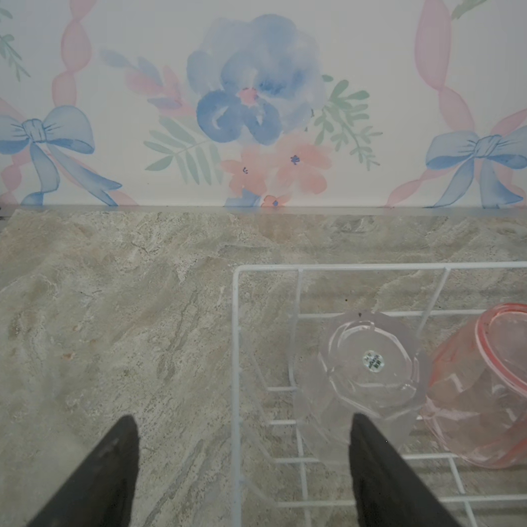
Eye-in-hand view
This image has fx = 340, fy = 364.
**Question:** Is the dish rack at [252, 420] out of reach for the gripper fingertips if they can only go 10 cm in a straight line? Yes or no?
**Answer:** yes

**Question:** which direction does the pink tumbler need to be dragged to reach the dish rack at [252, 420], right or left?
**Answer:** left

